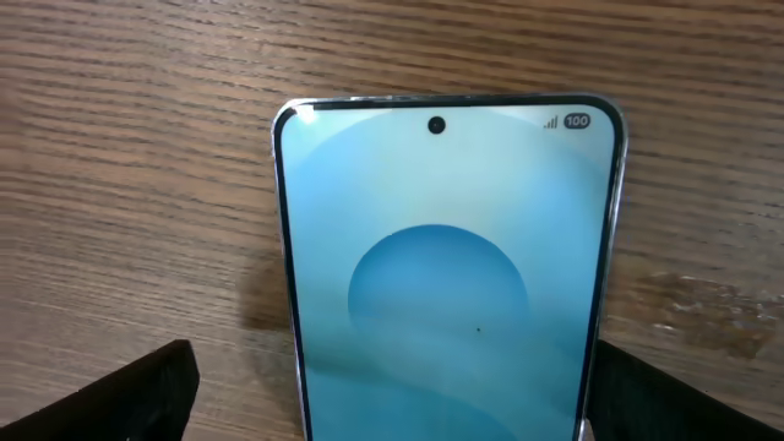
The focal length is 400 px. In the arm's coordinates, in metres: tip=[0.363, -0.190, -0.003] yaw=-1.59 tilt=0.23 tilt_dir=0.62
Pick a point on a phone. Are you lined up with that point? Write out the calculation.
Phone: pixel (442, 282)
Where the gripper would land: (388, 361)
Gap right in the image ~ 0.012 m
Gap up in the image ~ 0.022 m
Image right, in the arm's axes = (cos(yaw), sin(yaw)) = (cos(-1.59), sin(-1.59)) = (-0.019, -1.000)
Image up, in the arm's axes = (-sin(yaw), cos(yaw)) = (1.000, -0.019)
Move = gap right * image right + gap up * image up = 0.012 * (-0.019, -1.000) + 0.022 * (1.000, -0.019) = (0.022, -0.012) m
Target = tip + move = (0.363, -0.190) + (0.022, -0.012) = (0.385, -0.202) m
Distance to move = sqrt(0.022**2 + (-0.012)**2) = 0.025 m
Lined up (within 0.02 m)? 0.025 >= 0.02, so no
